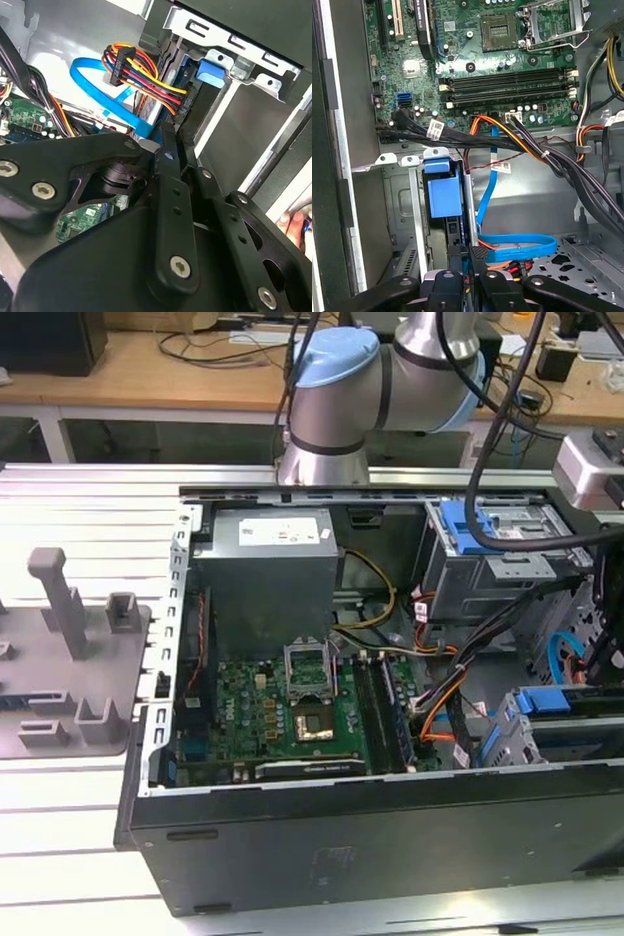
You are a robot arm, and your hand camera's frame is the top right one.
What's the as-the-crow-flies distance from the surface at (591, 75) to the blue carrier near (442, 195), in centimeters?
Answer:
24.8 centimeters.
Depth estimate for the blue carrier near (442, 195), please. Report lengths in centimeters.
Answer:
17.7 centimeters.
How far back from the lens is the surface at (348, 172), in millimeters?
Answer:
162 millimeters.
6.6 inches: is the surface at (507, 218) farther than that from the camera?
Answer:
Yes.
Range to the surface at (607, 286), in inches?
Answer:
9.3 inches.
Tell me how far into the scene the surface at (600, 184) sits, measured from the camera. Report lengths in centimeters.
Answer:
25.0 centimeters.
